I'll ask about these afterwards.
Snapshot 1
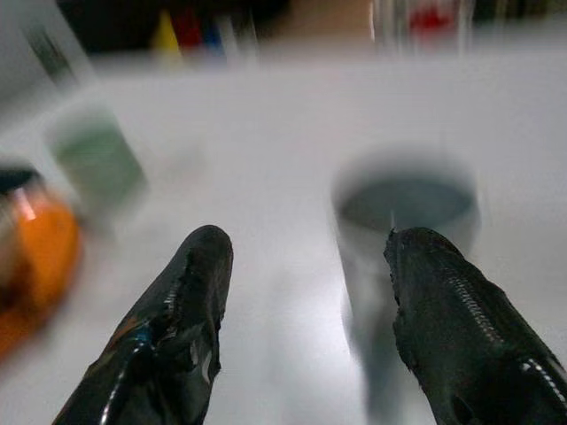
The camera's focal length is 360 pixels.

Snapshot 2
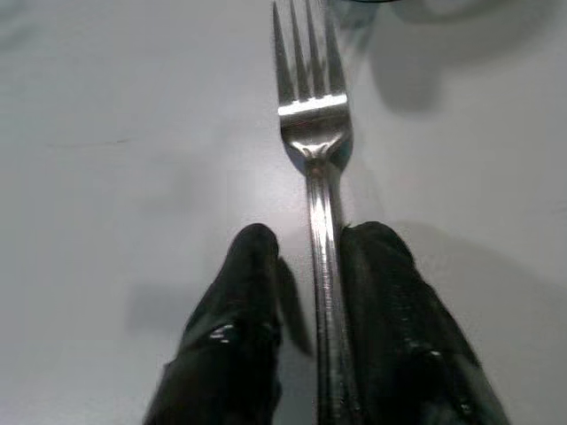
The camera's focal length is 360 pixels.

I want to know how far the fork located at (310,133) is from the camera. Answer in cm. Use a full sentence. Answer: Seen from the camera, the fork located at (310,133) lies at a depth of 11.3 centimetres.
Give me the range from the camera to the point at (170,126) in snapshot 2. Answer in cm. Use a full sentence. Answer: Relative to the camera, the point at (170,126) in snapshot 2 sits at a depth of 13.6 centimetres.
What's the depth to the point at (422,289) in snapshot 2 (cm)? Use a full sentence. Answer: The camera sees the point at (422,289) in snapshot 2 at a depth of 6.9 centimetres.
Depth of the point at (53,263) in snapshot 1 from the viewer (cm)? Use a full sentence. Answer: Along the camera's viewing axis, the point at (53,263) in snapshot 1 is 34.5 centimetres out.
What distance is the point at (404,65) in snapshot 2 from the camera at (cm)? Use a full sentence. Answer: The camera is separated from the point at (404,65) in snapshot 2 by 12.5 centimetres.
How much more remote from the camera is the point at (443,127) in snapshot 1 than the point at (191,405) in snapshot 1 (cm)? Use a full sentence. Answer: Depth-wise, the point at (443,127) in snapshot 1 exceeds the point at (191,405) in snapshot 1 by 30.3 centimetres.
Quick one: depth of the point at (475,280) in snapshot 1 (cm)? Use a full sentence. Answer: The point at (475,280) in snapshot 1 has a depth from the camera of 6.9 centimetres.
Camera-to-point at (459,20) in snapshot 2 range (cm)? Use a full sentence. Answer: From where the picture was taken, the point at (459,20) in snapshot 2 is about 12.6 centimetres away.
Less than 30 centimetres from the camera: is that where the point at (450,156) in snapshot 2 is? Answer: Yes.
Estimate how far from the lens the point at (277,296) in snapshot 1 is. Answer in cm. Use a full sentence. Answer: The camera is separated from the point at (277,296) in snapshot 1 by 27.0 centimetres.
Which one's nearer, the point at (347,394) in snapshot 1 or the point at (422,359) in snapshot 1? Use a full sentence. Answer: For the point at (347,394) in snapshot 1 versus the point at (422,359) in snapshot 1, closer to the camera is the point at (422,359) in snapshot 1.
